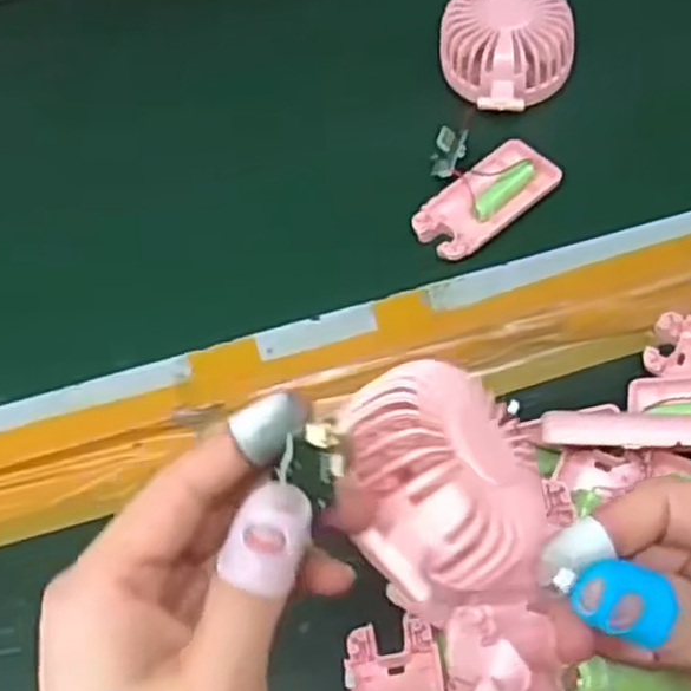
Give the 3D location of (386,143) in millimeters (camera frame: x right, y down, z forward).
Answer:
(32, -148, 648)

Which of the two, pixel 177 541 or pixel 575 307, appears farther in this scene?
pixel 575 307

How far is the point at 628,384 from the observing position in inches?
18.57

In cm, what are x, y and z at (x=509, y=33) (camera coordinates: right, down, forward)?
(10.5, -19.6, 55.0)

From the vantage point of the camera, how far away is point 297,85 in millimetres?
656

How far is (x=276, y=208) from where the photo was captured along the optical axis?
667mm

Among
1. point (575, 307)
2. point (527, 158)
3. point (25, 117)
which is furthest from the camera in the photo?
point (25, 117)

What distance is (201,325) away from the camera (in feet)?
2.205

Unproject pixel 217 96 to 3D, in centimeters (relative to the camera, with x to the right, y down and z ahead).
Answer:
(-9.0, -18.0, 65.9)

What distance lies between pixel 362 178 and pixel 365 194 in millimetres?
11

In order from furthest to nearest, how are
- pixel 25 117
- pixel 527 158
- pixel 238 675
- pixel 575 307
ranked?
1. pixel 25 117
2. pixel 527 158
3. pixel 575 307
4. pixel 238 675

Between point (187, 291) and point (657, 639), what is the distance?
1.688 feet

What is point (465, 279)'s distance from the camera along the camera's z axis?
50.9 centimetres

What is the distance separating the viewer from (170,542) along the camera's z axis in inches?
9.26

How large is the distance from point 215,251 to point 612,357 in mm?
323

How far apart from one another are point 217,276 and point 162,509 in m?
0.449

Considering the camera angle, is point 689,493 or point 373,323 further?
point 373,323

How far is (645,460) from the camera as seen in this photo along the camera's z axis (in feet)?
1.388

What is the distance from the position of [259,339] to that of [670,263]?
244 mm

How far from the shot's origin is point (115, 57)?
0.648 m

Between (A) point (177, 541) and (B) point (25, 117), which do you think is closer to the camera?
(A) point (177, 541)

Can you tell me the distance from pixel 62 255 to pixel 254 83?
18.7cm

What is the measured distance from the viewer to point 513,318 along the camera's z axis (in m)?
0.487
